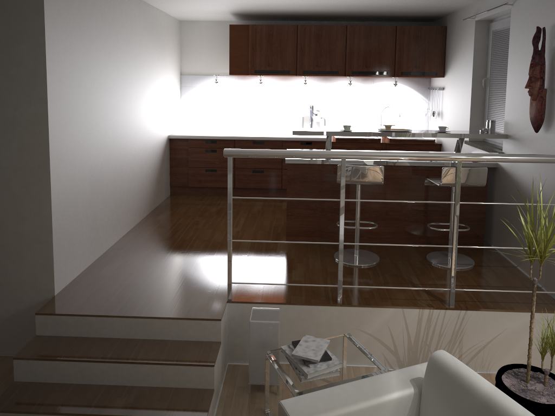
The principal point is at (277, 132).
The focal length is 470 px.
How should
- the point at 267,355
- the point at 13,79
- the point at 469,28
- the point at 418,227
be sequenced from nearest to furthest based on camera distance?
1. the point at 267,355
2. the point at 13,79
3. the point at 418,227
4. the point at 469,28

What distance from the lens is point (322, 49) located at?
597 cm

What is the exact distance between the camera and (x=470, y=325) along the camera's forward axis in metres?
3.20

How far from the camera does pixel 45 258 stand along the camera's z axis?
3275 millimetres

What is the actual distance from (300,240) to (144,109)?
7.21ft

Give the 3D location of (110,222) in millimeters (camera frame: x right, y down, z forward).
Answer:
(-1502, 816, 4264)

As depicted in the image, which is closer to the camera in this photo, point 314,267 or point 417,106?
point 314,267

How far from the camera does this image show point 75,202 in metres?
3.59

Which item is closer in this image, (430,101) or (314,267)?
(314,267)

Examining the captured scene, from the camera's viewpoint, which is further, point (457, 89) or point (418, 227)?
point (457, 89)

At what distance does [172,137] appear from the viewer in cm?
614

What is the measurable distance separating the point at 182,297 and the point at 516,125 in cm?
300

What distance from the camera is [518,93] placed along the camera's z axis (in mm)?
3953

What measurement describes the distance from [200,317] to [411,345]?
4.72 ft

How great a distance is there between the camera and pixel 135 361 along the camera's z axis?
9.18 ft

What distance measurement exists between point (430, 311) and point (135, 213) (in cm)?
307

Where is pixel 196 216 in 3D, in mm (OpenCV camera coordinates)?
(-900, 943, 5271)

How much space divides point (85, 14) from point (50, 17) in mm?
553

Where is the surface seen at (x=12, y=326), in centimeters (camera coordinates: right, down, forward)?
(-186, 137, 334)

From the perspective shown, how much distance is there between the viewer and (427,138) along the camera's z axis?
6.33m

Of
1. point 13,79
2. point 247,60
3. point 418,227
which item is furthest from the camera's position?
point 247,60

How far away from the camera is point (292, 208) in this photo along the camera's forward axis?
4.47 meters

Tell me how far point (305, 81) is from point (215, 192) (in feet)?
6.14
